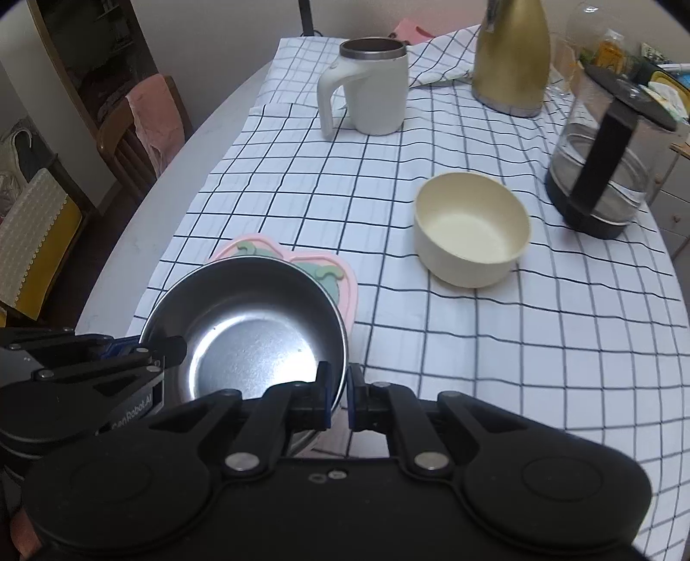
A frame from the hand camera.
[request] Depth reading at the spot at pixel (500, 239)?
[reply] 293 millimetres
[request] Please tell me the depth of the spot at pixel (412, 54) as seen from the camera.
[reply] 521 millimetres
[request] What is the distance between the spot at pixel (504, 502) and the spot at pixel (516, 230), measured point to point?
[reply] 278 millimetres
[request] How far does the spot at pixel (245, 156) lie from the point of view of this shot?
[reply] 427 millimetres
